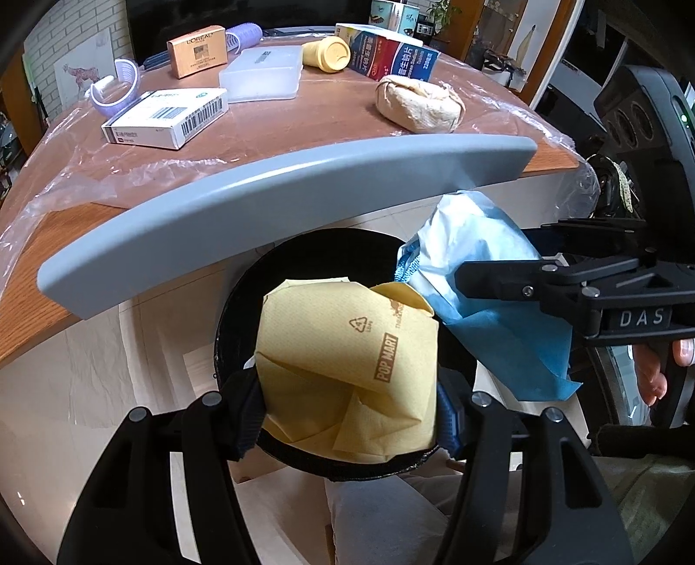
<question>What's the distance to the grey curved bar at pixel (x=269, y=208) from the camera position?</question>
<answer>3.7 inches</answer>
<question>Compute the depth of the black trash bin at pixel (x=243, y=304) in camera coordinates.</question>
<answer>8.9 inches</answer>
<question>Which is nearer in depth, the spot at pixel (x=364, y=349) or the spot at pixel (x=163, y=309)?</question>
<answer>The spot at pixel (x=364, y=349)</answer>
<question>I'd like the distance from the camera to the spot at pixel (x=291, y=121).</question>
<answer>5.3 inches</answer>
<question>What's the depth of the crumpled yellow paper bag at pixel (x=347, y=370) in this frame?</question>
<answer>2.9 inches</answer>
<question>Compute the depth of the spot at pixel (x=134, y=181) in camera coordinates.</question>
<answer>3.4 inches</answer>
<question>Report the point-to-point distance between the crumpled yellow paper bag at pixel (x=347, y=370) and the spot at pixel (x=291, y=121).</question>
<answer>5.4 inches</answer>
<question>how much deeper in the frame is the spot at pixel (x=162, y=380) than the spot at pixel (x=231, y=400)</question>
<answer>26.1 inches</answer>
